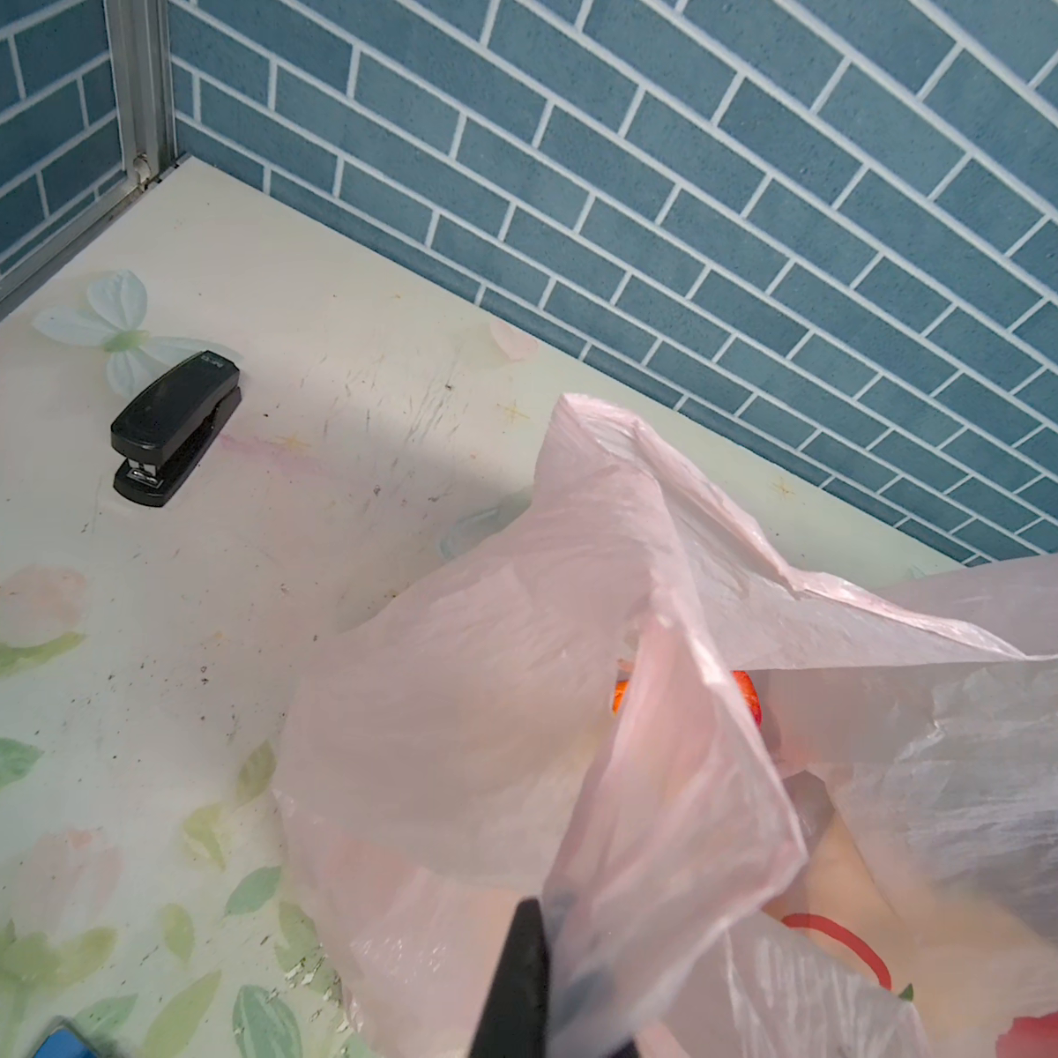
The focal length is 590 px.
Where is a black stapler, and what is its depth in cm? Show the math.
Location: (166, 428)
Endpoints: (118, 492), (219, 355)
Span in the image = √((219 - 118)² + (492 - 355)²) = 170 px
Real span ≈ 10.3 cm
Distance = focal length × real span / span in the image = 590 × 10.3 / 170 = 35.7 cm
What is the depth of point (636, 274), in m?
0.589
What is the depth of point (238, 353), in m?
0.449
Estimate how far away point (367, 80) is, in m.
0.500
